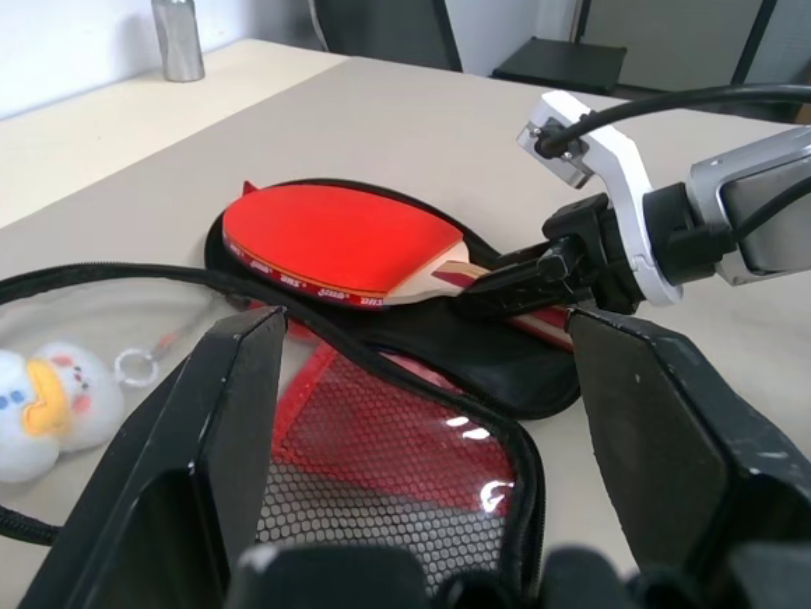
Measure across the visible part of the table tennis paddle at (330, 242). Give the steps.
Actual span ≈ 16.5 cm
Endpoints: (224, 216), (474, 278)
Span in the image = sqrt((474 - 224)^2 + (278 - 216)^2) = 258 px
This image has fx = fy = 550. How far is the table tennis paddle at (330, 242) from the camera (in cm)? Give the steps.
Distance from the camera = focal length * actual span / span in the image = 550 * 16.5 / 258 = 35.2 cm
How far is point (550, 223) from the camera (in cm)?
28.5
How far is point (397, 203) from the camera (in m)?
0.404
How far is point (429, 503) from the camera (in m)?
0.228
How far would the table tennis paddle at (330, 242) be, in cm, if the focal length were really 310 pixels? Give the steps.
Distance from the camera = focal length * actual span / span in the image = 310 * 16.5 / 258 = 19.8 cm
